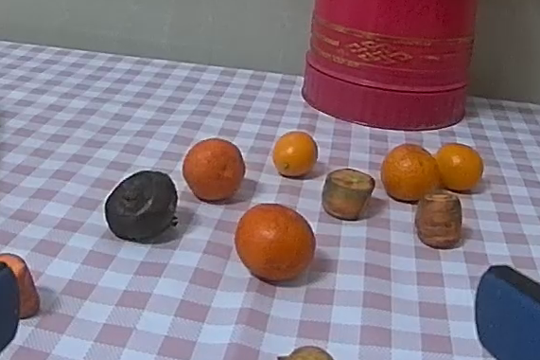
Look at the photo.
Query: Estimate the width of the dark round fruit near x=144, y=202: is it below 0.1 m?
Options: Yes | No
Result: Yes
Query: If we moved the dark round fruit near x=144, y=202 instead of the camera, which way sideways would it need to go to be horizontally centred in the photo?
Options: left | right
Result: right
